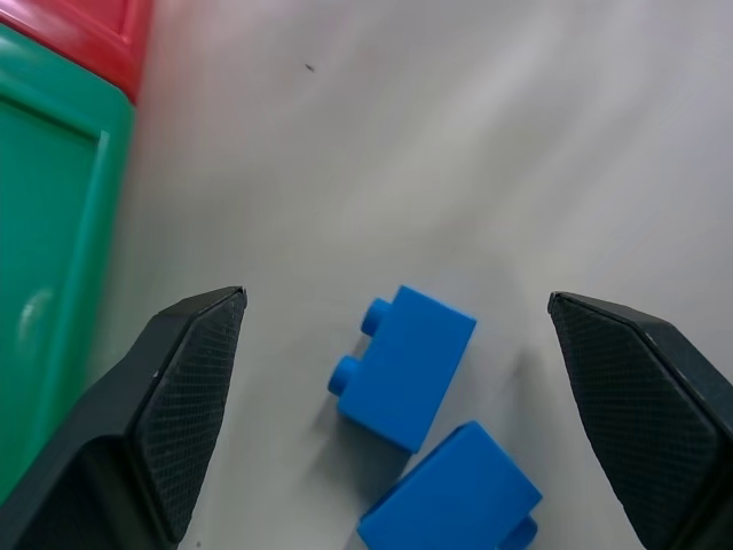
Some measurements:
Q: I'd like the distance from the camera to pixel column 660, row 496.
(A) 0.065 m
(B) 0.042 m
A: (A)
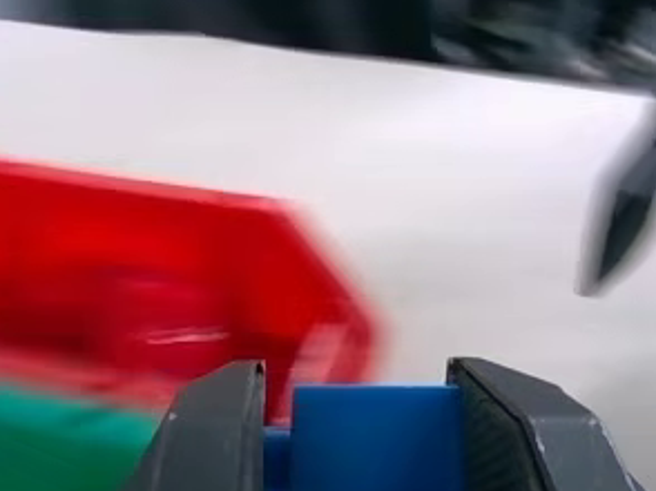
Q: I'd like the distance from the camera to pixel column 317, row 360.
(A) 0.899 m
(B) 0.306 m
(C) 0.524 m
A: (B)
